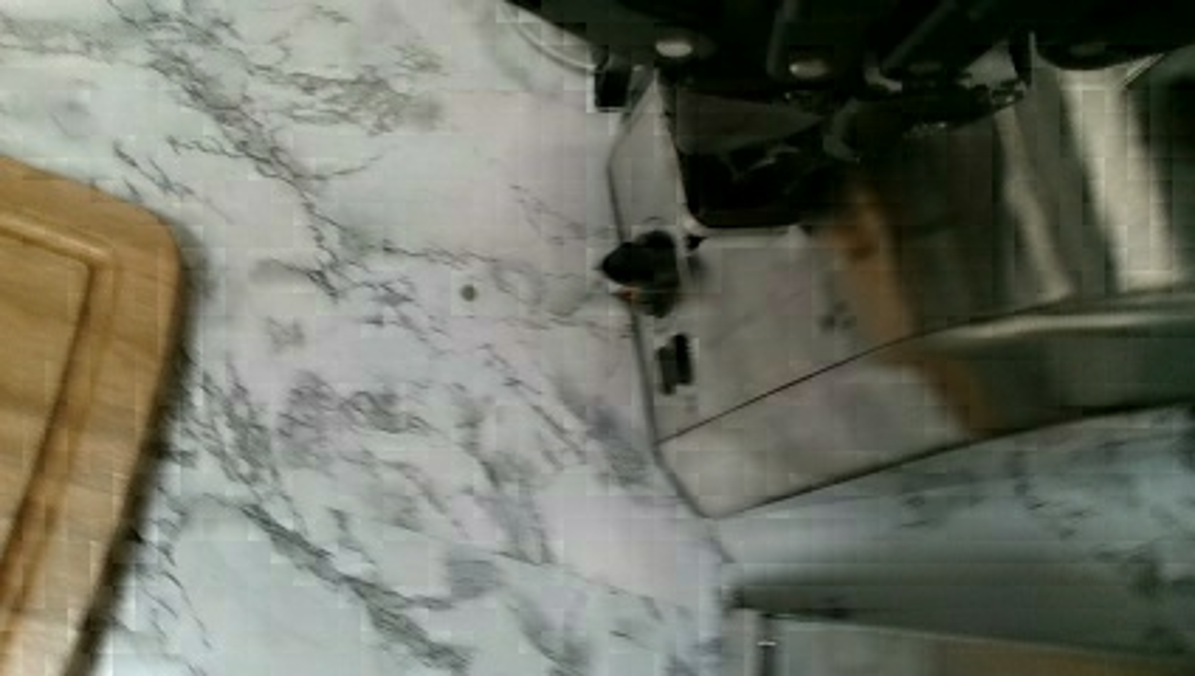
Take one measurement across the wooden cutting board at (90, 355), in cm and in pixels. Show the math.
True size ≈ 12.7 cm
Edge pixels: (90, 190), (90, 609)
Size in pixels = 609 − 190 = 419 px
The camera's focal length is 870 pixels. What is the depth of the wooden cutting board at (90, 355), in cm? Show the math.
Depth = focal length × true size / size in pixels = 870 × 12.7 / 419 = 26.4 cm
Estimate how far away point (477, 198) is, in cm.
33.1
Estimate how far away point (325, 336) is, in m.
0.30
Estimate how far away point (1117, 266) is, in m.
0.17
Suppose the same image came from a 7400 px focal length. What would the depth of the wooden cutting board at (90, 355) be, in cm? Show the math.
Depth = focal length × true size / size in pixels = 7400 × 12.7 / 419 = 224.3 cm
